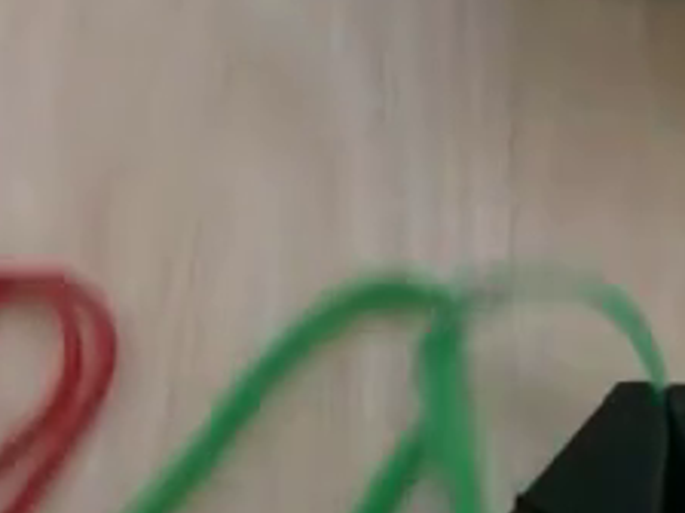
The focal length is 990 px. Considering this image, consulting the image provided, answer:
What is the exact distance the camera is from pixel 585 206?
0.151 metres

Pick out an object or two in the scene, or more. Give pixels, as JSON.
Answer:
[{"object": "green rubber band", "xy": [444, 392]}]

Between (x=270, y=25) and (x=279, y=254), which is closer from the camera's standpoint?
(x=279, y=254)

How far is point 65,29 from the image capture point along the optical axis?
18.2 cm

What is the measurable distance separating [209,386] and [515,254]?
48 mm

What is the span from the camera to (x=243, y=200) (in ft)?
0.529

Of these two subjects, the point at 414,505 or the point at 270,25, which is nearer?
the point at 414,505

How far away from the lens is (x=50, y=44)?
181 mm

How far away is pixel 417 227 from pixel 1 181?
0.214 feet

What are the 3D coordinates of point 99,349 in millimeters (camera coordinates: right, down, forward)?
(-33, 13, 151)

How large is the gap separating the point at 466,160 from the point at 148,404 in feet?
0.196

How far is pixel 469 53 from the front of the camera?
0.168m

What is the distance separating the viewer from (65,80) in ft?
0.580

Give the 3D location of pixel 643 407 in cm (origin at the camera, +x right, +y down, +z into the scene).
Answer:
(3.0, 1.5, 9.4)

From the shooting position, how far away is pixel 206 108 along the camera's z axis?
0.170m

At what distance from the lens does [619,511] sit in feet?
0.235
